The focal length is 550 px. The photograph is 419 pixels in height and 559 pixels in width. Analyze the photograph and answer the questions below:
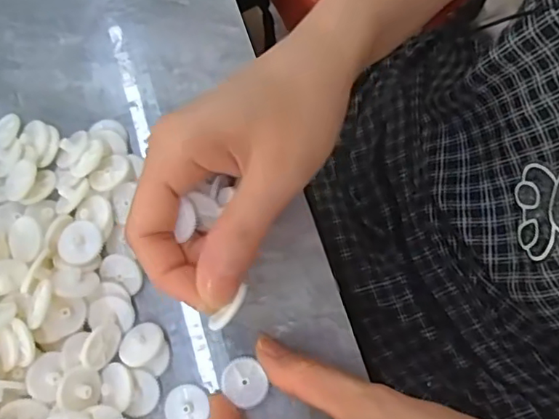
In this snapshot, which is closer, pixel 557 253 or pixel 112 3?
pixel 557 253

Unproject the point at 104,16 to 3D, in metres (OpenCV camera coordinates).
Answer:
(-0.100, -0.111, 0.307)

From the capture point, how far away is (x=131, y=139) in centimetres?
29.0

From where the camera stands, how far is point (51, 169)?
27.9 cm

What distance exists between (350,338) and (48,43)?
0.231 m

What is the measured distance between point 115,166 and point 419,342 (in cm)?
22.4

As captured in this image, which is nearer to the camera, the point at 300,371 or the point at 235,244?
the point at 235,244

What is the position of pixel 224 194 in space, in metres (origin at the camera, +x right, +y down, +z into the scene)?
(-0.024, -0.007, 0.240)

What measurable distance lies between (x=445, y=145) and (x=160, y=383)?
0.688 ft

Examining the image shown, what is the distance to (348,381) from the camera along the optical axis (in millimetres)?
234

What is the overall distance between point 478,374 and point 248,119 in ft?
0.807

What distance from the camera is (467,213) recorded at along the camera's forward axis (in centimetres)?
31.5

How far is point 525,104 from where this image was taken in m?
0.265

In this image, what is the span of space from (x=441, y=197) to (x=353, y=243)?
2.91 inches

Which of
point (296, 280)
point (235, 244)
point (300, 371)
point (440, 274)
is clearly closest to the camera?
point (235, 244)

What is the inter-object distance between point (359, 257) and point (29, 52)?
0.238 m

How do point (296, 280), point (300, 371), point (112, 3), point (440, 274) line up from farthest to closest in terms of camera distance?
point (440, 274)
point (112, 3)
point (296, 280)
point (300, 371)

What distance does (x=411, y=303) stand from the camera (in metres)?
0.356

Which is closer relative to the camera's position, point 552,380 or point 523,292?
point 523,292

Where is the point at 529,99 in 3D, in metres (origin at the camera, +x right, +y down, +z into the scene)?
(0.116, -0.051, 0.262)

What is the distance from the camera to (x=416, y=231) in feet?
1.201

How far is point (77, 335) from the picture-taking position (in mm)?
255

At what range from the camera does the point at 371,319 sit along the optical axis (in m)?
0.371
